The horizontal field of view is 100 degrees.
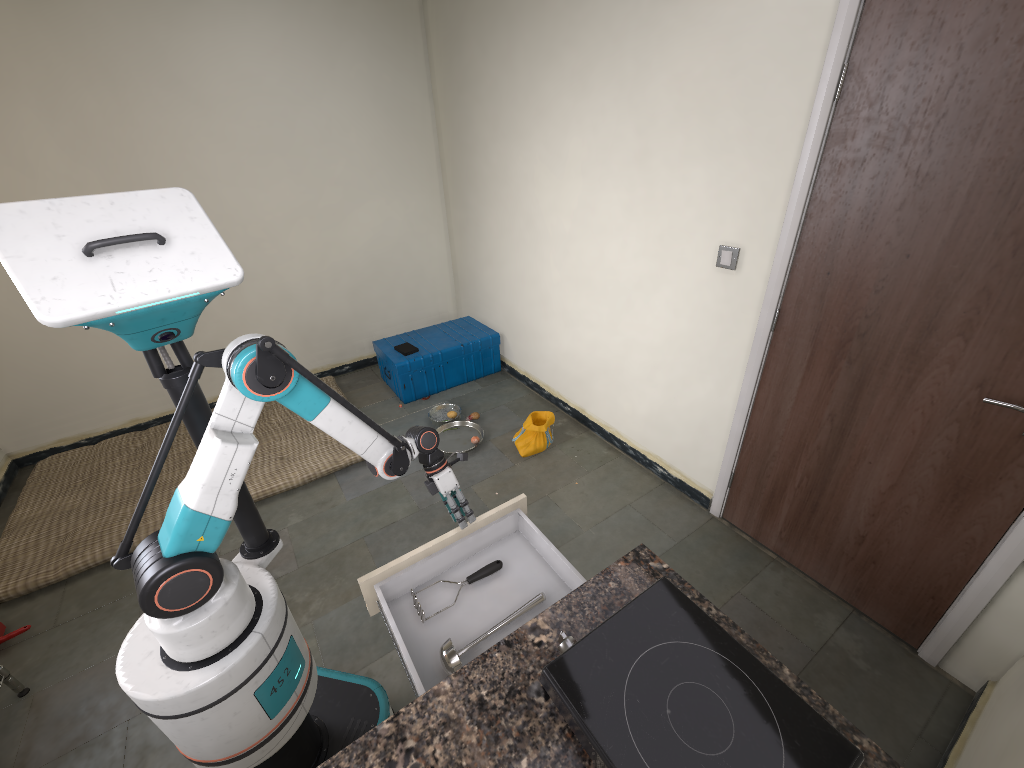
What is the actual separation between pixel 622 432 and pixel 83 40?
355.7 centimetres

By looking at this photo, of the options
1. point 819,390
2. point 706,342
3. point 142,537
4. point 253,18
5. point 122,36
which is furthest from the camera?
point 253,18

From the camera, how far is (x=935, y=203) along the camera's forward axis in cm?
117.5

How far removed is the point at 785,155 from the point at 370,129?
2752 mm

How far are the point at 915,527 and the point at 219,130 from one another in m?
3.95

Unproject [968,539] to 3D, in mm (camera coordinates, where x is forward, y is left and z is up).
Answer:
(1344, -1425, -485)

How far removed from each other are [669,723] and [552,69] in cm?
258.5

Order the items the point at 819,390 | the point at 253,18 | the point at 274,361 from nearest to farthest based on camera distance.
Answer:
1. the point at 274,361
2. the point at 819,390
3. the point at 253,18

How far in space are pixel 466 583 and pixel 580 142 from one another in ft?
6.79

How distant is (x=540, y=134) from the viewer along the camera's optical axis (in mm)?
2385

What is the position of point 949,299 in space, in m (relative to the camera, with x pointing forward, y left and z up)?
(1.211, -1.231, 0.238)

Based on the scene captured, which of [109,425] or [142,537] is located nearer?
[142,537]

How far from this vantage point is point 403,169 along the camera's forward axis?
331.5cm

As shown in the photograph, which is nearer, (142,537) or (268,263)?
(142,537)

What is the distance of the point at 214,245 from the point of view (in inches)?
28.80

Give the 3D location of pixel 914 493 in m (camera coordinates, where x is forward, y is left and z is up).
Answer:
(1.427, -1.334, -0.363)

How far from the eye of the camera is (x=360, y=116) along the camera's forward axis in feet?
9.92

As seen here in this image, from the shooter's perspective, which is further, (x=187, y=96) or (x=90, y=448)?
(x=90, y=448)

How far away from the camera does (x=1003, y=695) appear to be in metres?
1.23

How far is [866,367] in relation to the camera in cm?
143.0

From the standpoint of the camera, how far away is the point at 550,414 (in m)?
2.71

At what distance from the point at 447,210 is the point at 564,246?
153.0cm

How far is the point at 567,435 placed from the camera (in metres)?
2.79
